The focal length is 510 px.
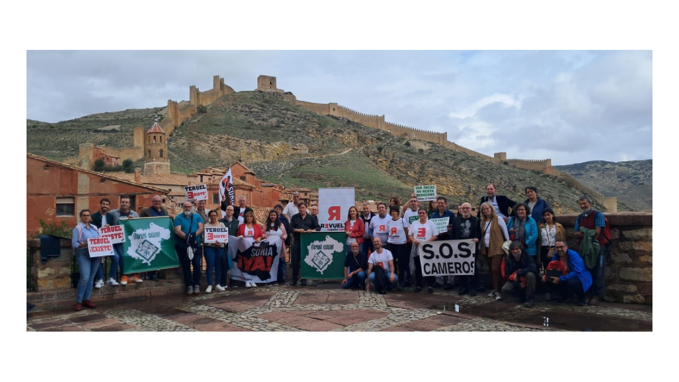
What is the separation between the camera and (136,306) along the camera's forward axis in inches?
291

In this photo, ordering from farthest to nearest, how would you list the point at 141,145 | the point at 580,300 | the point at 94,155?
the point at 141,145 → the point at 94,155 → the point at 580,300

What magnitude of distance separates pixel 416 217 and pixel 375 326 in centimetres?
383

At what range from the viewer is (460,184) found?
67.2 meters

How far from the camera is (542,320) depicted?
6250 mm

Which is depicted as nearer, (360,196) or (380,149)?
(360,196)

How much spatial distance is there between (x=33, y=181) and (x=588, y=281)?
51.0 feet

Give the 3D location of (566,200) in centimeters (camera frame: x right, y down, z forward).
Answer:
(2852, 123, 6366)

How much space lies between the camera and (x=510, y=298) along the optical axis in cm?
763

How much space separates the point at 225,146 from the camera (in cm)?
7250

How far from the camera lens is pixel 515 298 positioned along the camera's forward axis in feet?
24.9

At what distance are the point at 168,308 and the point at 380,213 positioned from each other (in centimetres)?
394

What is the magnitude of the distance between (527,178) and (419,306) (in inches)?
3008

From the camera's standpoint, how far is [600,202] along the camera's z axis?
6869 cm

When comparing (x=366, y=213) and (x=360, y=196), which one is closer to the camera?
(x=366, y=213)

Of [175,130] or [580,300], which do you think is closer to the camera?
[580,300]

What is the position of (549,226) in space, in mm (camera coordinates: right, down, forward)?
(3148, 529, 7594)

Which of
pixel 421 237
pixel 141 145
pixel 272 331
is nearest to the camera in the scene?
pixel 272 331

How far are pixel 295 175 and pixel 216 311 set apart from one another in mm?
51071

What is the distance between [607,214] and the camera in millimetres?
7285

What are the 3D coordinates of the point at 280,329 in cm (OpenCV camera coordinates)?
(-68, 162, 591)

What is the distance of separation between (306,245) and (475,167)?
71.5 meters

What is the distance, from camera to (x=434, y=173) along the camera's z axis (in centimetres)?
7081
